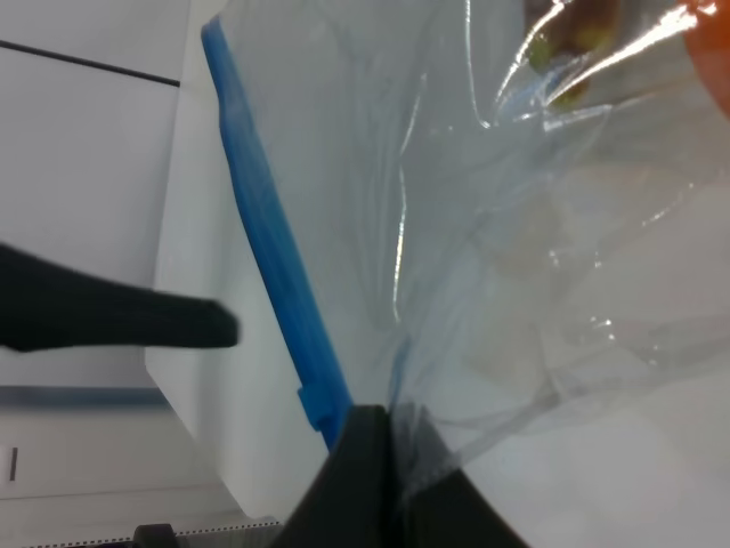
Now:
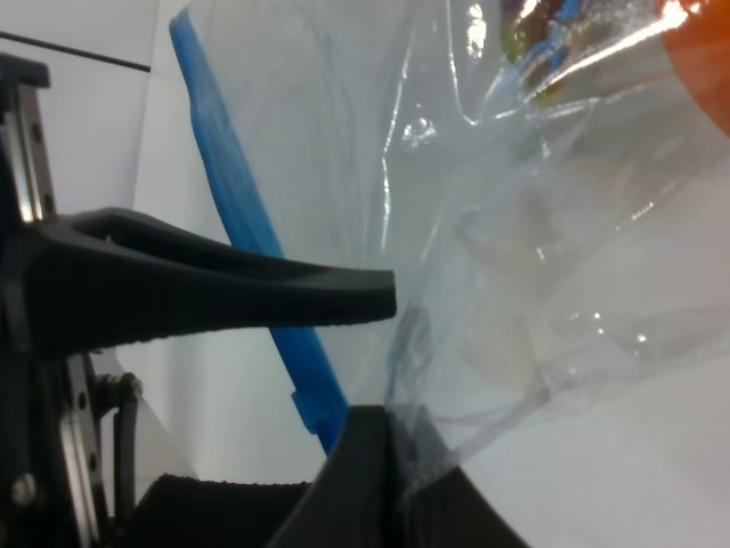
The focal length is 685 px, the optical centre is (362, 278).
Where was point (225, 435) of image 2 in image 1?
[247, 441]
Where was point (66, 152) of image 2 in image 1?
[98, 163]
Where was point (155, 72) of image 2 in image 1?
[184, 86]
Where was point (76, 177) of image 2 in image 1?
[107, 188]
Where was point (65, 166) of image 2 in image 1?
[97, 177]
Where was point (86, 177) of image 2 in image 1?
[116, 188]
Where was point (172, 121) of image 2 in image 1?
[201, 134]
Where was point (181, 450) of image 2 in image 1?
[205, 456]
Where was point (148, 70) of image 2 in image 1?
[178, 84]
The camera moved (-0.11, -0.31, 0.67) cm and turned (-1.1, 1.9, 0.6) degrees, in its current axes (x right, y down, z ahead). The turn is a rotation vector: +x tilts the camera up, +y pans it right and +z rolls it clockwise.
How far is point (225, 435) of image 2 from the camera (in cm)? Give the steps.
Match in image 1: (247, 441)
Lens distortion: small
Without the rotation = (247, 441) rotated by (1.1, -1.9, -0.6) degrees = (226, 429)
Parallax in y = 429 - 435 = -6 px, too small to triangulate
Estimated depth ≈ 51.3 cm
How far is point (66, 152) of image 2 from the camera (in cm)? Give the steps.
Match in image 1: (98, 163)
Lens distortion: small
Without the rotation = (98, 163) rotated by (1.1, -1.9, -0.6) degrees = (69, 151)
Parallax in x = 69 - 66 = 3 px, too small to triangulate
Estimated depth ≈ 73.4 cm
